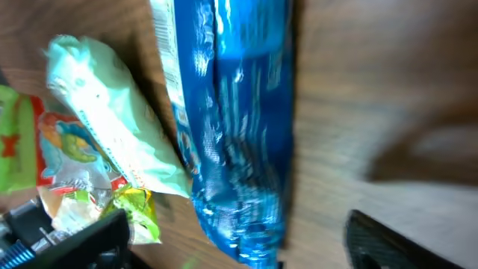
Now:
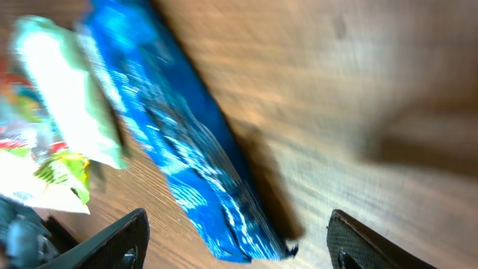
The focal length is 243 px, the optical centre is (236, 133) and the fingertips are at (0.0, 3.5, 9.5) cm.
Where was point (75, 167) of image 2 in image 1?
[138, 201]
